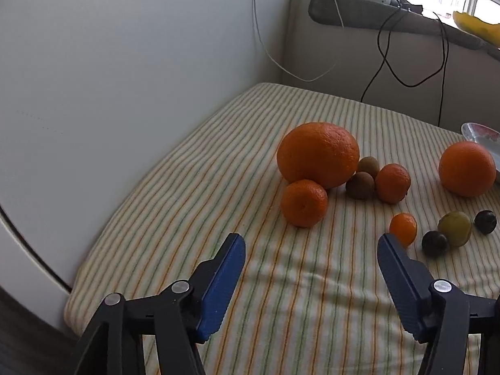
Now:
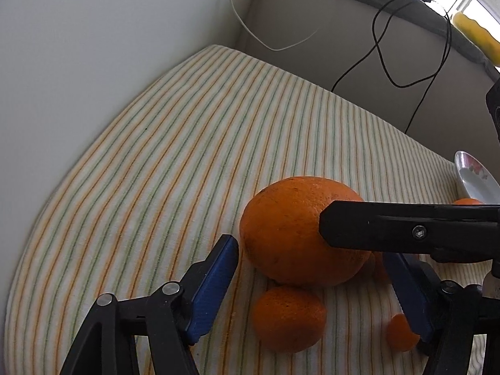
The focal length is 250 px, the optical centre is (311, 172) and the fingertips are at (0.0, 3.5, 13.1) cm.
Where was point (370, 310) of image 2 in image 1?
[375, 217]
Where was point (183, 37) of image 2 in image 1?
[239, 79]
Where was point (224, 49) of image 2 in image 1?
[267, 84]
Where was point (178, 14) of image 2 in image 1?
[231, 62]
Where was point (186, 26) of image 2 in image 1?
[238, 70]
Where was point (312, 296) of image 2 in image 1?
[321, 185]
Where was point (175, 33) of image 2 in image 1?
[231, 75]
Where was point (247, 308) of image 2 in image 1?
[280, 203]
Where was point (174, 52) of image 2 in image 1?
[234, 89]
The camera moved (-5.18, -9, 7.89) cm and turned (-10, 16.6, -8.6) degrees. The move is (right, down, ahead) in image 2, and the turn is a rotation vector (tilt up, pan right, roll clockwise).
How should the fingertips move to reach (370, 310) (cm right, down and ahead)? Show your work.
In image 1: (375, 217)
Lens distortion: too large to triangulate
Estimated depth ≈ 14.8 cm
Right of the camera ≈ 4.0 cm
Down from the camera ≈ 9.4 cm
Offset = (right, down, depth) - fingertips = (4.0, 9.4, 14.8) - (0.0, 3.5, 13.1) = (4.0, 5.9, 1.7) cm
Between the fingers? no
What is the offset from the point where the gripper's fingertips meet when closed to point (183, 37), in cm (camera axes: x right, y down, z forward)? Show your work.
In image 1: (239, 79)
Lens distortion: too large to triangulate
Estimated depth ≈ 21.2 cm
Right of the camera ≈ -13.7 cm
Down from the camera ≈ -14.4 cm
Offset = (right, down, depth) - fingertips = (-13.7, -14.4, 21.2) - (0.0, 3.5, 13.1) = (-13.7, -17.9, 8.1) cm
Between the fingers? no
